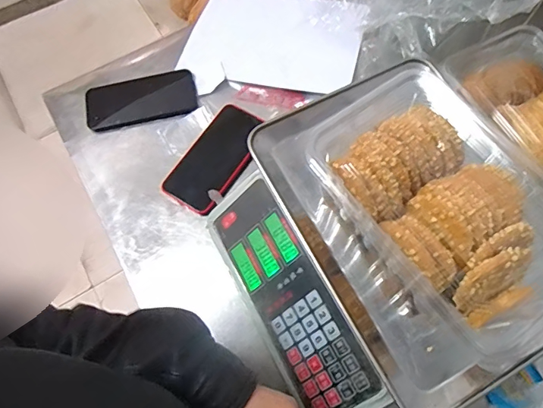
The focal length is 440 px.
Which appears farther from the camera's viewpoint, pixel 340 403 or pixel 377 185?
pixel 340 403

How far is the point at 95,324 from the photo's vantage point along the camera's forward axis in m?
0.351

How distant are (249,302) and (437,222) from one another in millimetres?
235

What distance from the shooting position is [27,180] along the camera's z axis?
5.878ft

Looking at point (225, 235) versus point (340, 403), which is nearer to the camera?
point (340, 403)

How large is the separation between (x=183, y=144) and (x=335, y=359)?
35.8 cm

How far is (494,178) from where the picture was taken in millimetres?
382

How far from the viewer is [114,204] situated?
0.605 m

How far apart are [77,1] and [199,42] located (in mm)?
1425

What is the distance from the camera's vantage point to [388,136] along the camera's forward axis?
39.9 centimetres

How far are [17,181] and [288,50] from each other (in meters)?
1.504

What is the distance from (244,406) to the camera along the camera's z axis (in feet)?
1.119

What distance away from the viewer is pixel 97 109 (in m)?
0.656

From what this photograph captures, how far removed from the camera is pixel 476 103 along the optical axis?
1.872 feet

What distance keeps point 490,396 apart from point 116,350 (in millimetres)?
395

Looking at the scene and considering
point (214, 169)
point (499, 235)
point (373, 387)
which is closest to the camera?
point (499, 235)

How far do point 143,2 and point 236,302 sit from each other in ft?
5.525

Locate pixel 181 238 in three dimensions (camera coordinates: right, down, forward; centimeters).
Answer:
(-11.6, 4.4, 58.3)

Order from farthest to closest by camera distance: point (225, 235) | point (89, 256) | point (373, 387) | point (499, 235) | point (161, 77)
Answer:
1. point (89, 256)
2. point (161, 77)
3. point (225, 235)
4. point (373, 387)
5. point (499, 235)

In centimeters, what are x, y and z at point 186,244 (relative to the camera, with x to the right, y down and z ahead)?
(-11.0, 5.2, 58.1)

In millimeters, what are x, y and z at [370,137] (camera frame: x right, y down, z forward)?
(93, -62, 405)

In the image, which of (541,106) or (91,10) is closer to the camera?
(541,106)

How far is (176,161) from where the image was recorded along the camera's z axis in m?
0.614
